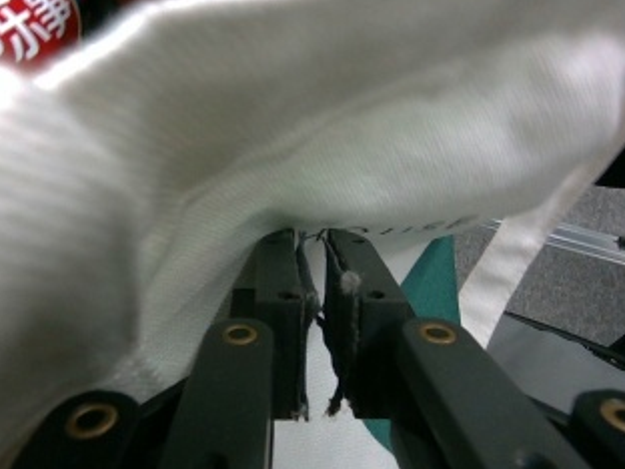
Depth estimate for the surface at x=391, y=139, please. -> Approx. 0.127 metres
Tell me: the surface at x=249, y=241 or the surface at x=13, y=389, which is nearer the camera? -> The surface at x=13, y=389
How far does the camera sit from the surface at x=37, y=131? -> Approx. 0.073 metres
